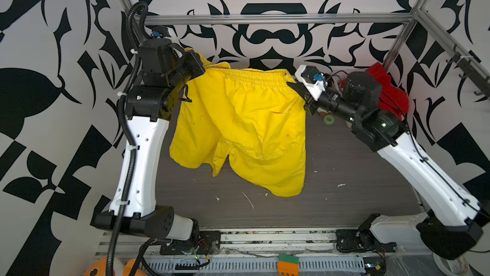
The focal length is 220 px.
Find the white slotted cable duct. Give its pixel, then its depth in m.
(263, 263), 0.717 m
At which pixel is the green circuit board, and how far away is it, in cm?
(375, 266), 72.2 cm
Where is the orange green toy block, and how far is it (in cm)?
(288, 264), 70.6 cm
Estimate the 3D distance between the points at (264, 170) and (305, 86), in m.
0.429
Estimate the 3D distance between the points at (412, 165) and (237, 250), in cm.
61.7
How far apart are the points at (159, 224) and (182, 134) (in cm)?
41.4
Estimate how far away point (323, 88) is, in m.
0.550
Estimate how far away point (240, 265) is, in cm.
71.5
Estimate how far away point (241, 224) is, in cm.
80.0
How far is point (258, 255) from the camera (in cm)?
73.4
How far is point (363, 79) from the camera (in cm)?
44.9
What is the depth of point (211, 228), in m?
0.785
